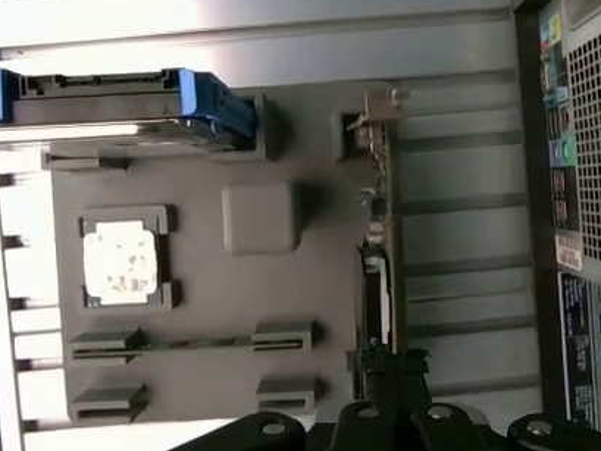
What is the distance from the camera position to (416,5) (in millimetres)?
353

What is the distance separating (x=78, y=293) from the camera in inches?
14.63

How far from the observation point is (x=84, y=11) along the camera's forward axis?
374 millimetres

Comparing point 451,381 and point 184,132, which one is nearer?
point 184,132

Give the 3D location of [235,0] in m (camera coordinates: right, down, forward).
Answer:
(-0.040, -0.142, 0.364)

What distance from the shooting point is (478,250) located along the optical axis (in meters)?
0.36

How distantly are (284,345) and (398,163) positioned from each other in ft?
0.43

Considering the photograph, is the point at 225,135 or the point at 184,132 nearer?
the point at 184,132

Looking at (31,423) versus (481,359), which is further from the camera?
(31,423)

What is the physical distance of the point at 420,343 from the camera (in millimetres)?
370

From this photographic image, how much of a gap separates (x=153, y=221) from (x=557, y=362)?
0.862ft

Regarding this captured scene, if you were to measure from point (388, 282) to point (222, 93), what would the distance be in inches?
4.79

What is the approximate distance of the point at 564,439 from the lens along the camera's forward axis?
0.10m

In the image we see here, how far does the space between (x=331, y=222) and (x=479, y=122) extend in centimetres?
11.4

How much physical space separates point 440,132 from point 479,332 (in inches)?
5.15

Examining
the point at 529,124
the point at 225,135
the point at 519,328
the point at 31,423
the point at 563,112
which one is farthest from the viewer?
the point at 31,423

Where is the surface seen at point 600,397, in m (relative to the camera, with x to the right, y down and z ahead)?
(0.184, 0.106, 0.342)

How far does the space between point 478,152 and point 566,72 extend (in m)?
0.08

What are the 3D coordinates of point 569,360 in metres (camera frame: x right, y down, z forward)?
(0.167, 0.084, 0.347)

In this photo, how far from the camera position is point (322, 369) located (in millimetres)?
370

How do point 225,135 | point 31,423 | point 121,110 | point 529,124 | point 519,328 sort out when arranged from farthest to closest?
point 31,423, point 519,328, point 529,124, point 225,135, point 121,110

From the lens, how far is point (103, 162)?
0.34m

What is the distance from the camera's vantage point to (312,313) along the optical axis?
36.9 centimetres
